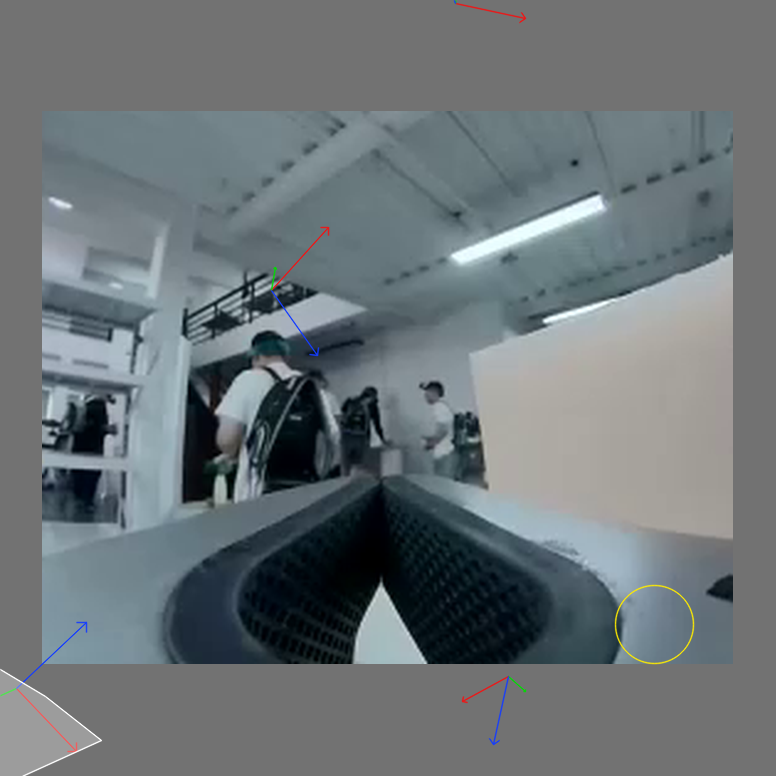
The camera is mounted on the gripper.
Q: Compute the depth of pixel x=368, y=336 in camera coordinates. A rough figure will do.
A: 5.5 meters
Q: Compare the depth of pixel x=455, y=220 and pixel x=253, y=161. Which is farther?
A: pixel x=455, y=220
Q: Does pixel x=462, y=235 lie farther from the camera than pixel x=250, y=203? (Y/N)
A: Y
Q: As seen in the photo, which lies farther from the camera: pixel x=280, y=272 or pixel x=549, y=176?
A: pixel x=280, y=272
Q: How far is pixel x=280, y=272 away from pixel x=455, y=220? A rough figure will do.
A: 1.7 meters
